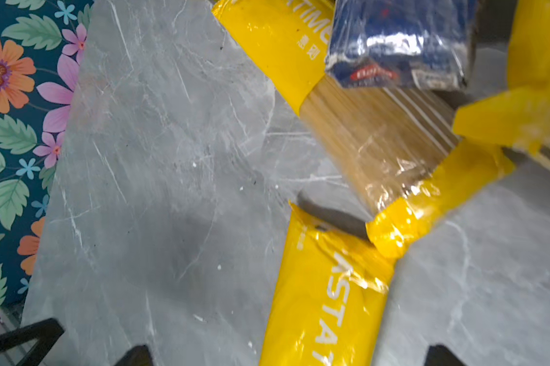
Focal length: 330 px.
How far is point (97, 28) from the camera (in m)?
0.491
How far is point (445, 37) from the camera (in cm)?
13.2
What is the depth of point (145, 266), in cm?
36.6
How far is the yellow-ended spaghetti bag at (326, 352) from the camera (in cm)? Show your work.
Real size ≈ 7.9 cm
Edges: (264, 339), (370, 362)
Apparent size = √((370 − 264)² + (362 − 339)²) = 108 px
Distance = focal length × real size ÷ apparent size = 330 × 7.9 ÷ 108 = 24.1 cm
